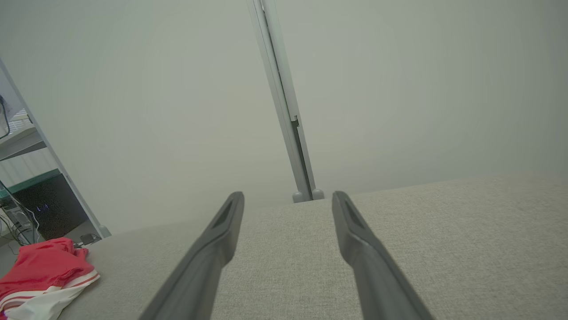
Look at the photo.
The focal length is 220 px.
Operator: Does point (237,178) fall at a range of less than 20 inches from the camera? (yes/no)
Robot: no
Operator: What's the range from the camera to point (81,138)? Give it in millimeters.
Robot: Somewhere near 827 millimeters.
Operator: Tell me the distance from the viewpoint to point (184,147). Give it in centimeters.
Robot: Roughly 78.2 centimeters from the viewpoint.
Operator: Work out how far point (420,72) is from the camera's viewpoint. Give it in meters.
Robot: 0.581 meters from the camera.
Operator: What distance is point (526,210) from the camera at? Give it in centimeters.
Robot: Roughly 27.3 centimeters.
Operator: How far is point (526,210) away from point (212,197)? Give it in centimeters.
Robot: Straight line: 83.7 centimeters.
